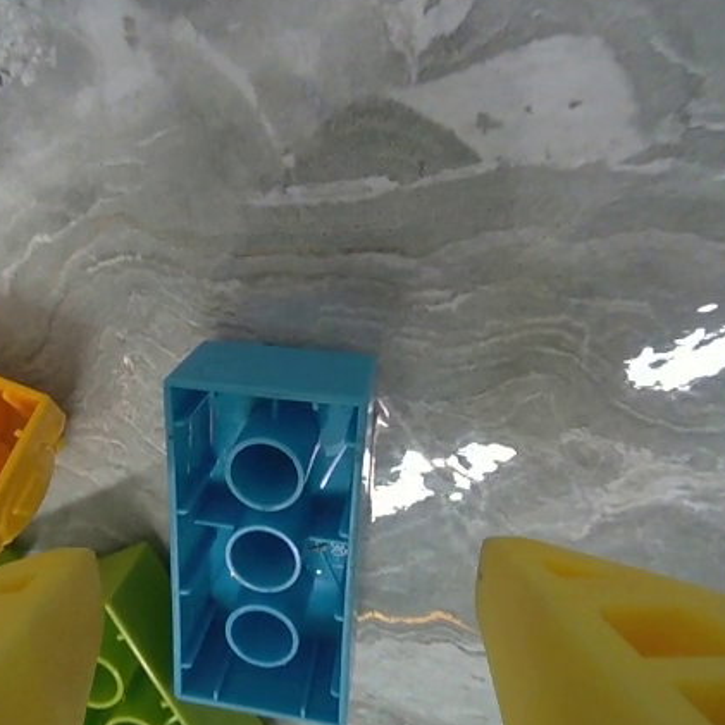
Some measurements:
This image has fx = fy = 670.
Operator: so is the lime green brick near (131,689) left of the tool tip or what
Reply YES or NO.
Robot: YES
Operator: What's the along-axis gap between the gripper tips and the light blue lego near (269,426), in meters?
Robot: 0.022
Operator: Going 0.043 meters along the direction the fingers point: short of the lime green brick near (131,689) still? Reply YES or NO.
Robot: NO
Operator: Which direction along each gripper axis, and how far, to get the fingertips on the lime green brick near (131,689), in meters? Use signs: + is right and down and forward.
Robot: (-0.031, 0.053, 0.020)
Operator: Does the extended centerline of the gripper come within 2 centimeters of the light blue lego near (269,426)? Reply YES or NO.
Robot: YES
